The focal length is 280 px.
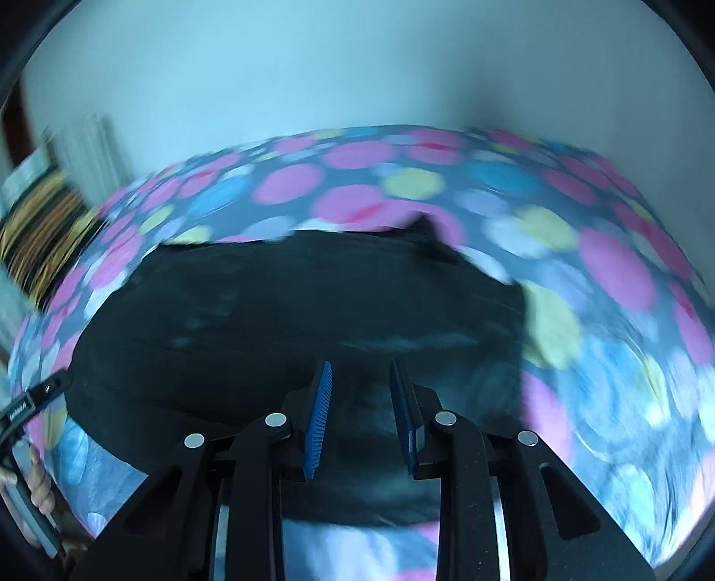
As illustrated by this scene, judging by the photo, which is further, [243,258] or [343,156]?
[343,156]

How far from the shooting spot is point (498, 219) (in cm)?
35.3

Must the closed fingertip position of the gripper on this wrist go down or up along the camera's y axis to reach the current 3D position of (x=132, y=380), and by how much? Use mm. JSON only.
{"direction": "down", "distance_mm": 32}

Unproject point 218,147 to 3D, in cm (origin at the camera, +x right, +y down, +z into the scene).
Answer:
(-48.9, -51.9, 74.1)

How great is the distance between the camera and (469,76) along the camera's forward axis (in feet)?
1.693

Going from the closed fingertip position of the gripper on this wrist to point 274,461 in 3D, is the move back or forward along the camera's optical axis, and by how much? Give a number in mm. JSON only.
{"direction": "back", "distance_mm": 68}

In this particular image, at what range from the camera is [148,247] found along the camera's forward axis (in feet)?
1.387

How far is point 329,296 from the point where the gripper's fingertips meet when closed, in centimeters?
9.8

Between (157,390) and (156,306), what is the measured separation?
9.2cm

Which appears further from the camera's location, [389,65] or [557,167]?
[389,65]

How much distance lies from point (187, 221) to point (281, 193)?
0.687 ft

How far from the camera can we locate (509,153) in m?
0.508

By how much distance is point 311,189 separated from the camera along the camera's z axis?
45.7 centimetres

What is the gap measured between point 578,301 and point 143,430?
17.38 inches

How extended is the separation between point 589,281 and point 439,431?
1.090 feet

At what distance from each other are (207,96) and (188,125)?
0.137 metres

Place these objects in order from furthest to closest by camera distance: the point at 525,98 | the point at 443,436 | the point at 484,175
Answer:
the point at 525,98 → the point at 484,175 → the point at 443,436

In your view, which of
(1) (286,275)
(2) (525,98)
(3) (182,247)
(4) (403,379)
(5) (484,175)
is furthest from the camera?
(2) (525,98)

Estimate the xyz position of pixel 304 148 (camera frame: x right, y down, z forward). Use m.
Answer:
(-0.141, -0.374, 0.597)

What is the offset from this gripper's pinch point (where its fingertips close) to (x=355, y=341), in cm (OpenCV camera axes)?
(-0.6, -0.7, 6.3)

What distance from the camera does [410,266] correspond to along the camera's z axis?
22.5 centimetres

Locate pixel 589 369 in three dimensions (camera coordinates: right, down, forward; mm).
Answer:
(221, 68, 192)

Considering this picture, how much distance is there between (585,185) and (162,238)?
0.904 metres

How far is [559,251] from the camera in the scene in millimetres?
298

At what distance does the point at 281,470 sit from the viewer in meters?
0.062

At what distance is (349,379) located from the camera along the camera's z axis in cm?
17.6

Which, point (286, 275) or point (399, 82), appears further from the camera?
point (399, 82)
